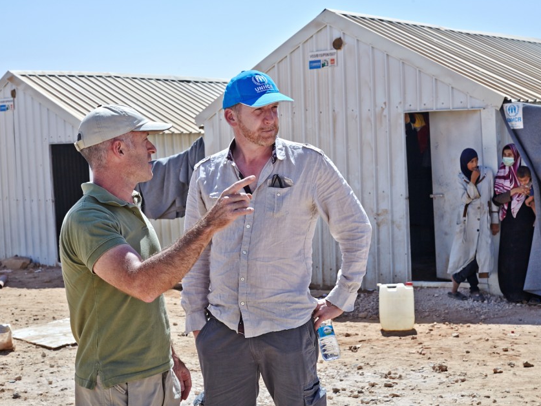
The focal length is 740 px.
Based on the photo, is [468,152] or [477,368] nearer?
[477,368]

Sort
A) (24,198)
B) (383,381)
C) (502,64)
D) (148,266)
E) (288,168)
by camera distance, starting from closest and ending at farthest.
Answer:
(148,266)
(288,168)
(383,381)
(502,64)
(24,198)

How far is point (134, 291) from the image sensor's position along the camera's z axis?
106 inches

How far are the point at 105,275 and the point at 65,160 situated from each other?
39.9 ft

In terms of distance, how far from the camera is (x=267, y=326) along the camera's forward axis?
3.25 metres

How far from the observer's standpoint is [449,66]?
9922mm

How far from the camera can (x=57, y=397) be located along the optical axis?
20.5 ft

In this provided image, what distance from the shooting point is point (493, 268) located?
30.1 feet

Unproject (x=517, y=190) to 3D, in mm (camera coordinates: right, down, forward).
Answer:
(2977, -152, 8916)

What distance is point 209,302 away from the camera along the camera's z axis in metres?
3.49

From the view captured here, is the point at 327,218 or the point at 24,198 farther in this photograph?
the point at 24,198

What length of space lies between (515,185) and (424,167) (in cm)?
278

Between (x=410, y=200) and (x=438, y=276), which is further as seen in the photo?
(x=410, y=200)

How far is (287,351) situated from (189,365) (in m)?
4.09

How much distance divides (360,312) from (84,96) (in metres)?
8.26

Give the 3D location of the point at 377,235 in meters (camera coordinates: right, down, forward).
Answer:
(1.47, 0.44, 10.23)

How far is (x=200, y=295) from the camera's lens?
11.6 feet

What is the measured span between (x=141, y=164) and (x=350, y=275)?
1.08 meters

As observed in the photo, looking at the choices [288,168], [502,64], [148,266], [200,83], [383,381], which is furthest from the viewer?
[200,83]

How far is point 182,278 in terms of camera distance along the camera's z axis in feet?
10.4

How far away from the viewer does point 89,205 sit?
295 centimetres

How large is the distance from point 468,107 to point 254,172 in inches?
256

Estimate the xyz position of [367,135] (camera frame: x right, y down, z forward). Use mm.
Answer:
(1337, -932, 10233)
